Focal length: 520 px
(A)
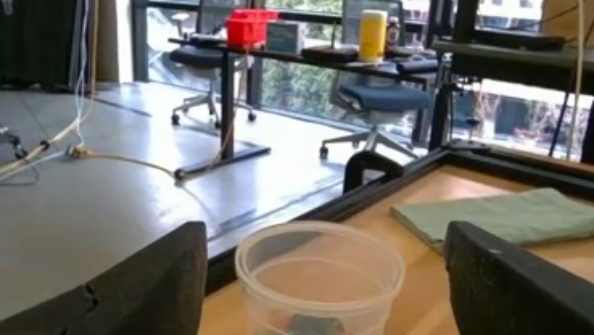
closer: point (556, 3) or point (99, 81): point (556, 3)
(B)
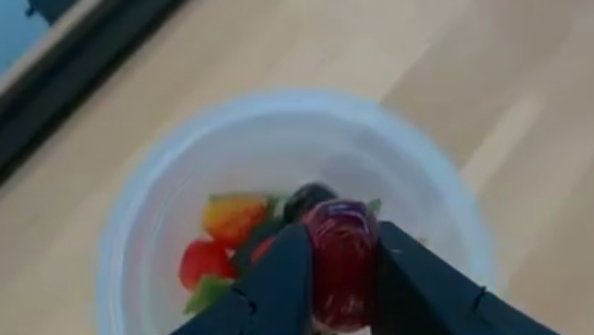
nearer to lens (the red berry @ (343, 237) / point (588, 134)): the red berry @ (343, 237)
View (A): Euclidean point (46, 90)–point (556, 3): 14.5 feet
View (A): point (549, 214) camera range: 2.1 feet
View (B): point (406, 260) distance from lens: 0.3 feet
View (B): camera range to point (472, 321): 0.2 feet
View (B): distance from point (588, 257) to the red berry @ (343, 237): 0.7 feet
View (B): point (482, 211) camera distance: 0.8 feet
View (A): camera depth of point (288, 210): 8.6 feet
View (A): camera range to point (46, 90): 14.9 feet
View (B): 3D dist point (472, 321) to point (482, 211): 0.6 feet
